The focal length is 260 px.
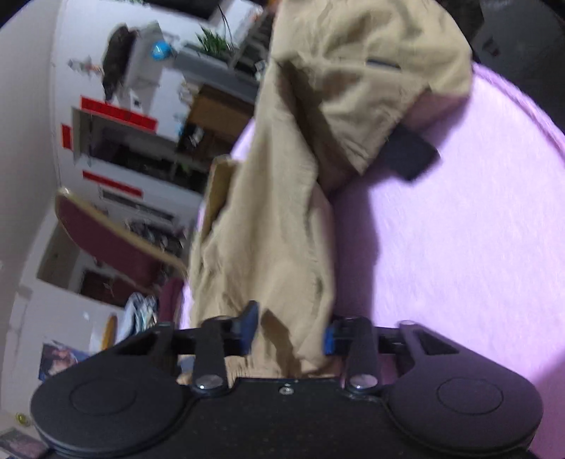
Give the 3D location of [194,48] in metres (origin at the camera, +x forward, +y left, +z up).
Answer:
(1.746, 0.827, 1.725)

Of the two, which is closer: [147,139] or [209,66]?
[209,66]

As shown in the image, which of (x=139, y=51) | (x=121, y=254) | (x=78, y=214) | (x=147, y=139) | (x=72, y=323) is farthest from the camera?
(x=147, y=139)

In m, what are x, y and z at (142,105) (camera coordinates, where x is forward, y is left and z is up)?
(2.252, 1.596, 1.503)

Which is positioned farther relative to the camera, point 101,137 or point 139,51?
point 101,137

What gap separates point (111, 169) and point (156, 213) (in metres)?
1.034

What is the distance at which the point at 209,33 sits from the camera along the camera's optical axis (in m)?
1.663

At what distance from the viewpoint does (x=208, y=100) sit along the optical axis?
1984 mm

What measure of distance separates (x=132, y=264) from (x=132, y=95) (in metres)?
2.449

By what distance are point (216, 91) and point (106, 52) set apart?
1.254 metres

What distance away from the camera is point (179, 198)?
359.0 centimetres

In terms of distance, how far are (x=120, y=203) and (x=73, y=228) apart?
3.496 meters

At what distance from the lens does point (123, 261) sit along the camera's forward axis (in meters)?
0.754

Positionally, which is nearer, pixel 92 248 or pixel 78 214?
pixel 78 214

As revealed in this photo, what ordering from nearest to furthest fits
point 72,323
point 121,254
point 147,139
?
point 121,254 → point 72,323 → point 147,139

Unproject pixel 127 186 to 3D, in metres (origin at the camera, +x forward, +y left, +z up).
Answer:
(3.268, 2.361, 0.815)

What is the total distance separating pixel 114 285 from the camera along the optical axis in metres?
2.220

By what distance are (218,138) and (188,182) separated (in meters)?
2.073

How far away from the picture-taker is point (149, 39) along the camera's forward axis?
1593 millimetres

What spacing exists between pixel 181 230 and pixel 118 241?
352.7 cm

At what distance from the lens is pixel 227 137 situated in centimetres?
234.3

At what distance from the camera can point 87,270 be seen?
13.836ft

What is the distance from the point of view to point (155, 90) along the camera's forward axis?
2123 mm
